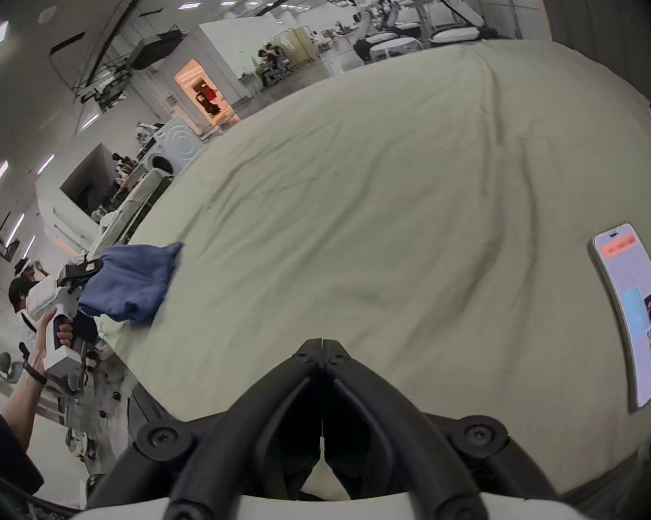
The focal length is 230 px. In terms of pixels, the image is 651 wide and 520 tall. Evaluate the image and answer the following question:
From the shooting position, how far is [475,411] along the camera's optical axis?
104 millimetres

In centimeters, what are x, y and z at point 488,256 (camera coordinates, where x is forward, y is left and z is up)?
(15.2, -12.9, 0.1)

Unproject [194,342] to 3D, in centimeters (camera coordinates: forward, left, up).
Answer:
(24.7, 16.3, -10.6)

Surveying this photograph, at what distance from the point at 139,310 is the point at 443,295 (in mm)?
446

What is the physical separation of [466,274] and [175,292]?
1.309 feet

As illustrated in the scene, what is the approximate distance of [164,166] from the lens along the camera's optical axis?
2227 millimetres

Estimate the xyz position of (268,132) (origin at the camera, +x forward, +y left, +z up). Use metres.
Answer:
(0.582, 0.165, 0.367)

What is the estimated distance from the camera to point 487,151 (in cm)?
20.3

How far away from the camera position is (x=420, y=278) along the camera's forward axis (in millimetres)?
172

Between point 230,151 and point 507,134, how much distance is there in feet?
2.46

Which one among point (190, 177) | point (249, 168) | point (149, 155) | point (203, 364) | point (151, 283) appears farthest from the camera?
point (149, 155)

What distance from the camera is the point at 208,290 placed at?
287 millimetres

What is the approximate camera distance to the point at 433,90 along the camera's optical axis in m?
0.34

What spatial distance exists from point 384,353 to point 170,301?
0.35 meters

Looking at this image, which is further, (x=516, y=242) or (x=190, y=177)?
(x=190, y=177)

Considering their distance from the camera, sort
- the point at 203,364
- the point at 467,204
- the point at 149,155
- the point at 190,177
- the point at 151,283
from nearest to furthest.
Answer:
the point at 467,204 < the point at 203,364 < the point at 151,283 < the point at 190,177 < the point at 149,155

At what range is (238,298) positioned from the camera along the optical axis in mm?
252

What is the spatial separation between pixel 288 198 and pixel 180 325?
243mm

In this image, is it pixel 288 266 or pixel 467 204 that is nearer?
pixel 467 204

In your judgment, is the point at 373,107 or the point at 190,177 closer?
the point at 373,107

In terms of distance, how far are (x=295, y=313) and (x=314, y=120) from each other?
0.46 metres

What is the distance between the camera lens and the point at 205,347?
9.17 inches

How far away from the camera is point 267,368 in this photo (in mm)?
187
